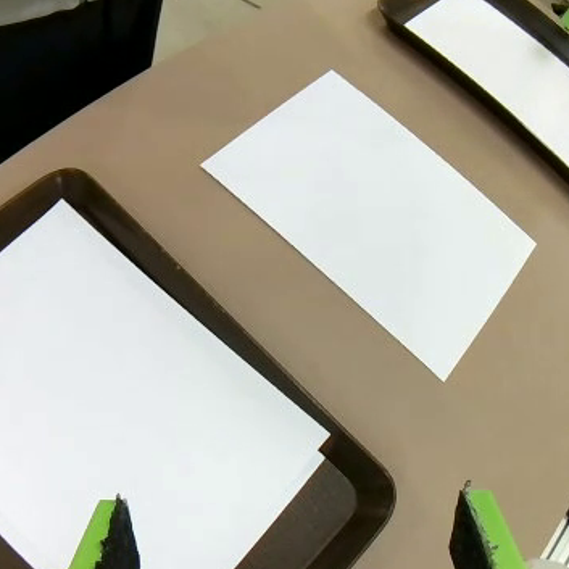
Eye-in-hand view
**Question:** Estimate how far from the lens the white sheet at x=342, y=181 is.
**Answer:** 55.3 cm

**Question:** If you measured the white sheet at x=342, y=181 with a tape, what would you get along its longest side?
**Answer:** 29.6 cm

